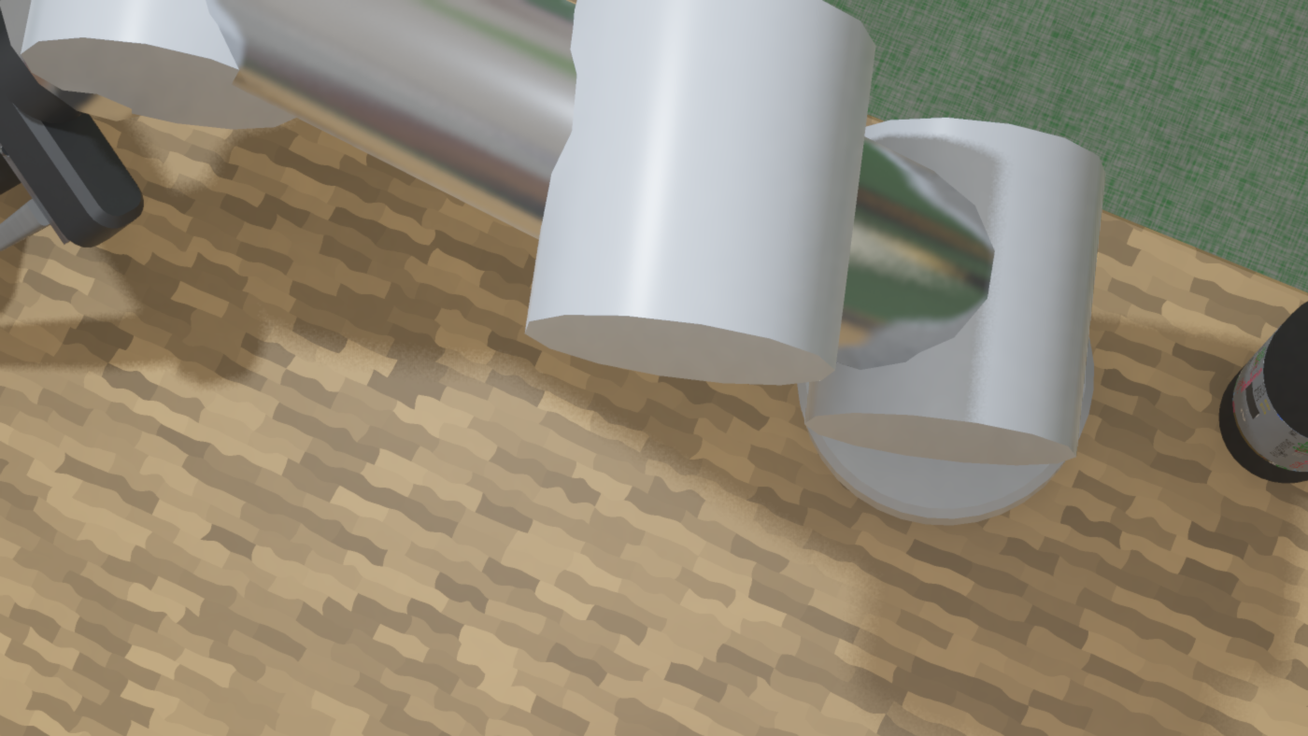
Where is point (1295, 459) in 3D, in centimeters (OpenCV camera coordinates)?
(27.5, 3.9, 88.1)

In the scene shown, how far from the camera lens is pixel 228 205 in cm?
102.9

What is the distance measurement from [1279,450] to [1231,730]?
5.42 inches

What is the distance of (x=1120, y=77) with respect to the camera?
176.8 cm

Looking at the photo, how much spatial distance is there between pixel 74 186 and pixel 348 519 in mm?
226

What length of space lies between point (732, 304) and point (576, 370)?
37.0cm

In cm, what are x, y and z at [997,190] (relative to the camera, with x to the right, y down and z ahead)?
(12.5, -6.5, 74.7)

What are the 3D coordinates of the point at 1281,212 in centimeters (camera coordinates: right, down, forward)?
(52.8, -13.1, 173.1)

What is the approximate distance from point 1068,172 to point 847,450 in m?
0.22

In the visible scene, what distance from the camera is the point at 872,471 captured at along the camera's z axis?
0.93 metres

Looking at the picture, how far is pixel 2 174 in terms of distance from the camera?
0.99 m

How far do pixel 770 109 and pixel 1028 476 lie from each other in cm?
33.9

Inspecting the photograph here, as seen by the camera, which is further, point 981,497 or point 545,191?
point 981,497

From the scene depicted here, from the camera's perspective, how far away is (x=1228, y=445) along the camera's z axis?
3.112 ft

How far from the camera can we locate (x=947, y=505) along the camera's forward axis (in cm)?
92.7

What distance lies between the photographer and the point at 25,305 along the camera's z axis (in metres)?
1.03

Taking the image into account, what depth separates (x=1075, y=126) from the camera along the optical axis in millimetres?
1764

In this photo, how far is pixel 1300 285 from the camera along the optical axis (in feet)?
5.64

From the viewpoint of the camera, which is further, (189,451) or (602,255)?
(189,451)

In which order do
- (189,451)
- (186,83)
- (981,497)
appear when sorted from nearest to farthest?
(186,83), (981,497), (189,451)

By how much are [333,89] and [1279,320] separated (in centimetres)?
48.0

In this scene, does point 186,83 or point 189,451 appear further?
point 189,451

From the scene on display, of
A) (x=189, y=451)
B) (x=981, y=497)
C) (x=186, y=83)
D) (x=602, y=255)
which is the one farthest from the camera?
(x=189, y=451)
